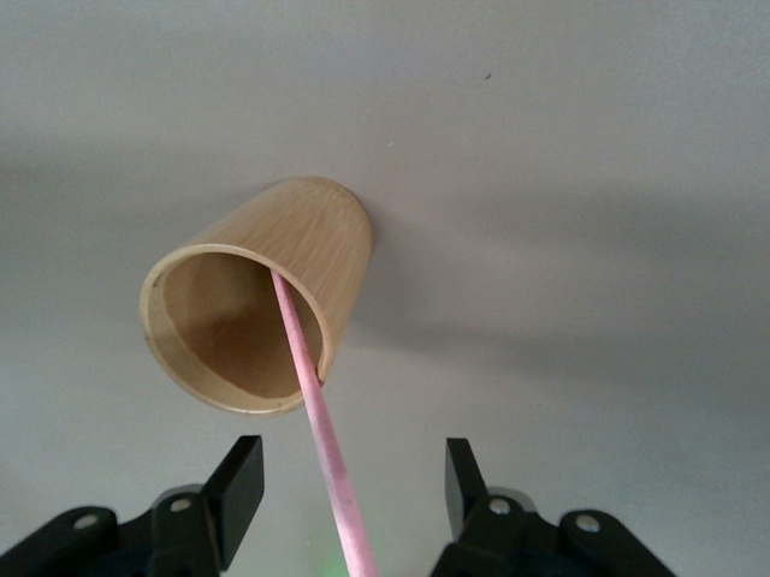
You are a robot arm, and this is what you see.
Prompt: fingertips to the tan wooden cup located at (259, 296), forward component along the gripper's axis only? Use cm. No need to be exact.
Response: Around 11 cm forward.

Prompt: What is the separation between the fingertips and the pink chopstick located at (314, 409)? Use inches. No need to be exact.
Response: That's about 1 in.

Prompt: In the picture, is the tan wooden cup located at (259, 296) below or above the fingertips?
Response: The tan wooden cup located at (259, 296) appears above the fingertips in the picture.

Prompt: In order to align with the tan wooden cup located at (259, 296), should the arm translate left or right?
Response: Easy: left.

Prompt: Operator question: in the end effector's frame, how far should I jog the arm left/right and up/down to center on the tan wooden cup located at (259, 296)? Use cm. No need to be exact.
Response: You'd move 6 cm left and 4 cm up.

